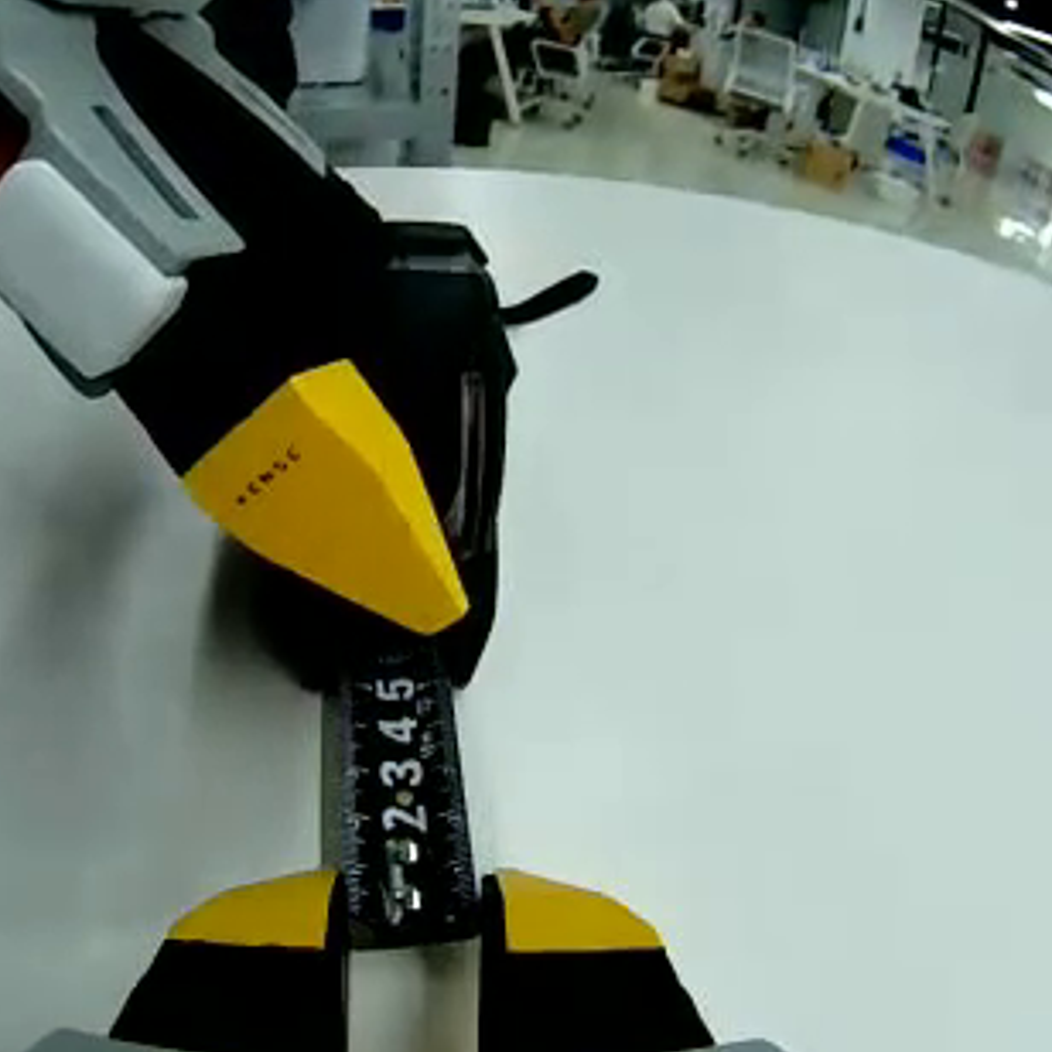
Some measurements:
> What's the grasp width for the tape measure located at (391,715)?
0.023 metres
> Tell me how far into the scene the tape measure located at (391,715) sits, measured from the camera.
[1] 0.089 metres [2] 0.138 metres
2
